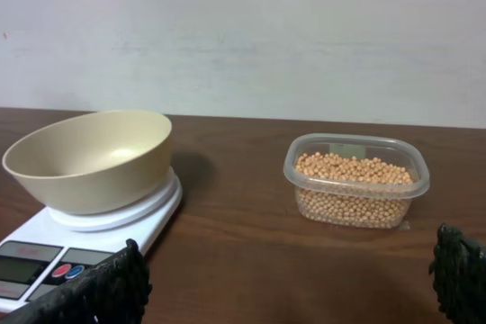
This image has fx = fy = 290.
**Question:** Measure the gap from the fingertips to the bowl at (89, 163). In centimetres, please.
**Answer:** 39.2

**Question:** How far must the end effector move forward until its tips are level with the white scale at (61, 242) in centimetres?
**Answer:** 16.6

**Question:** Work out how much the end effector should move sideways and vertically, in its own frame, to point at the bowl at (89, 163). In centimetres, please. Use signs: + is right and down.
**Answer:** (-25.9, 9.4)

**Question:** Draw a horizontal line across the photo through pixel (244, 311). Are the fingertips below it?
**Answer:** no

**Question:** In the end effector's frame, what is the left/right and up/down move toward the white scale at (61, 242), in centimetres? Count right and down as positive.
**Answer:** (-23.1, 13.3)

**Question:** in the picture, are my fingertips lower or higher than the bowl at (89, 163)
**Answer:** lower

